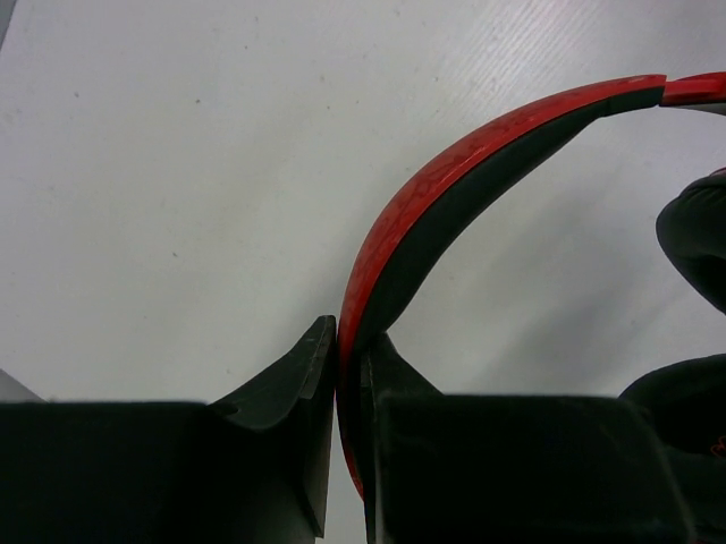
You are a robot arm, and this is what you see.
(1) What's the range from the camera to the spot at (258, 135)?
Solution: 0.342 m
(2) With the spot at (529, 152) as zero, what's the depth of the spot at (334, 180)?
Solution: 0.239 m
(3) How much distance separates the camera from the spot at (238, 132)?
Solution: 0.345 m
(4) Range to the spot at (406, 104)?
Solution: 0.316 m
